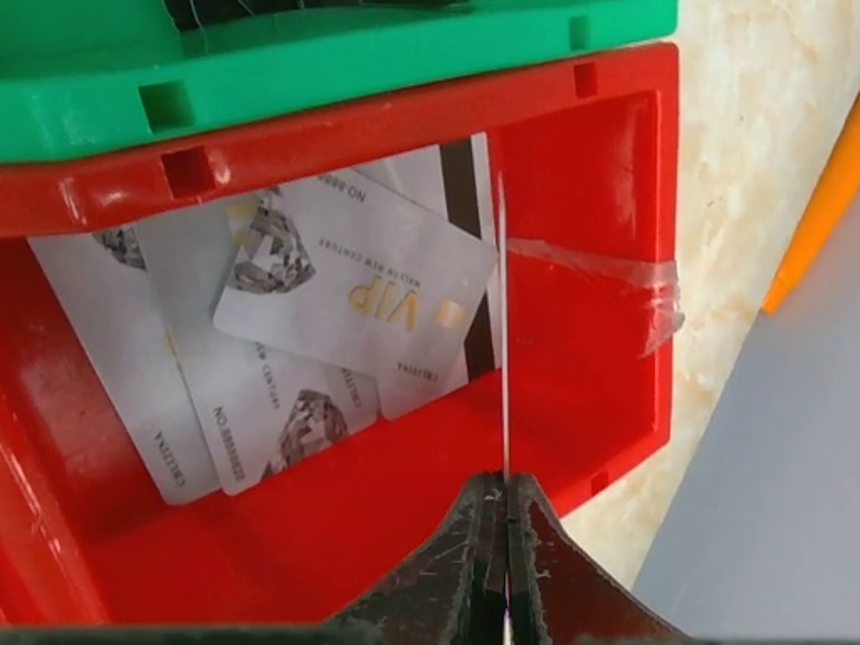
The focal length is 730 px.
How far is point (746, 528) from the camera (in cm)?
44.3
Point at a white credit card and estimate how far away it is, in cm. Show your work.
Location: (89, 264)
Edges: (99, 375), (168, 341)
Size in pixels = √((168 - 99)² + (375 - 341)²) = 77 px
Actual size ≈ 1.9 cm
Depth = focal length · actual size / size in pixels = 730 · 1.9 / 77 = 18.0 cm
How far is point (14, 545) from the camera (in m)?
0.15
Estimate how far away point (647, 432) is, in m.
0.23
